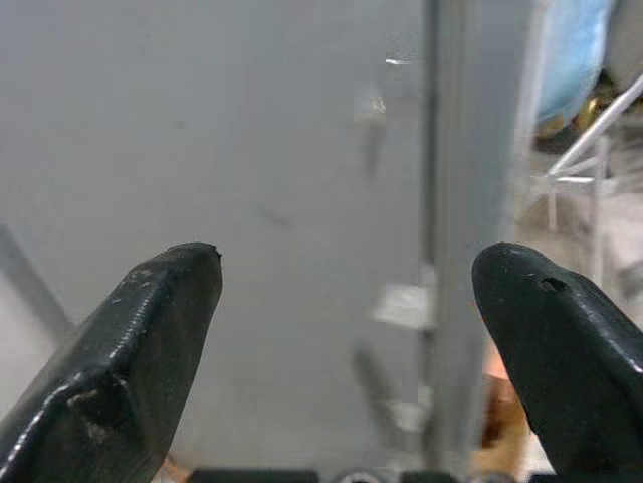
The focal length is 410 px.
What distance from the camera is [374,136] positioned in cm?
22.8

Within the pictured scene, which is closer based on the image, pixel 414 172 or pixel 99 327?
pixel 99 327

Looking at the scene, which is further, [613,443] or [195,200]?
[195,200]

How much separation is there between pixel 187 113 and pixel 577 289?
25.1 cm

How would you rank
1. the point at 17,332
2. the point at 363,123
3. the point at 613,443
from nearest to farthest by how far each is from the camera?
1. the point at 613,443
2. the point at 363,123
3. the point at 17,332

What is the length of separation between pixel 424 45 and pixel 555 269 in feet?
0.50

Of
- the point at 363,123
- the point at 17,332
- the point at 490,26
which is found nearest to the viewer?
the point at 490,26

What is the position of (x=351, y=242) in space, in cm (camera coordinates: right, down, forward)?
(1.7, 0.1, 27.3)

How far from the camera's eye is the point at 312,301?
0.32m

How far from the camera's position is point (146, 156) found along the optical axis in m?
0.30

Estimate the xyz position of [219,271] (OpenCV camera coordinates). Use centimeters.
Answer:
(-2.7, 0.8, 10.4)

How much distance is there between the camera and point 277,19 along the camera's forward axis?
0.21 meters

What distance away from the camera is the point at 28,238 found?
41.7 centimetres

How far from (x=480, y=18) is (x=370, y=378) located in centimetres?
27.3

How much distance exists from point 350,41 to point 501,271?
157 millimetres

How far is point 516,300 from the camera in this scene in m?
0.08

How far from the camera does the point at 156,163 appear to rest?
11.77 inches

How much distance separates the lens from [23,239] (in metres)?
0.42

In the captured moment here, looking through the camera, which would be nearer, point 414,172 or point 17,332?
point 414,172

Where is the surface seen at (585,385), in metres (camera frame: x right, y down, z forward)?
(0.041, 0.023, 0.065)

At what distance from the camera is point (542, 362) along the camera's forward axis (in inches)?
2.99

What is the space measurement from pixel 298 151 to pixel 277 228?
63mm

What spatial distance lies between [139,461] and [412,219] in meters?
0.21
